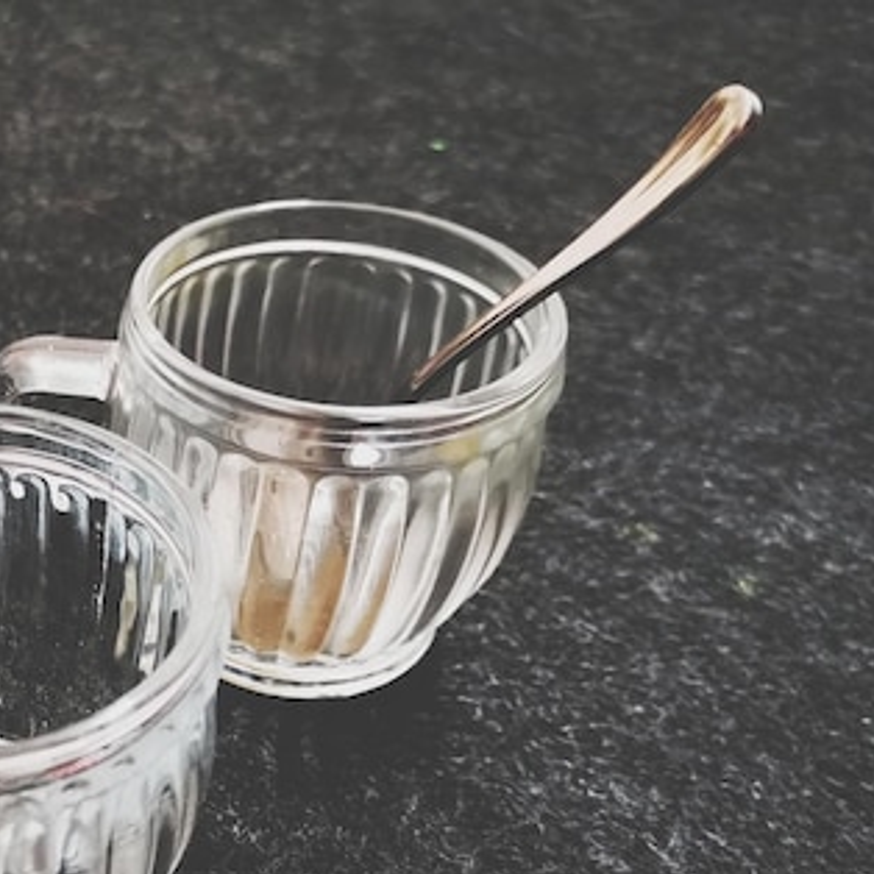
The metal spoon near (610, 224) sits 45.1 centimetres from the camera.
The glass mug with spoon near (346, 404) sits 49.5 centimetres from the camera.
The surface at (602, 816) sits 46.6 centimetres from the camera.
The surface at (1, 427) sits 42.4 centimetres from the camera.
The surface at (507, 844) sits 46.0 centimetres from the camera.
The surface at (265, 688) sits 48.1 centimetres from the camera.
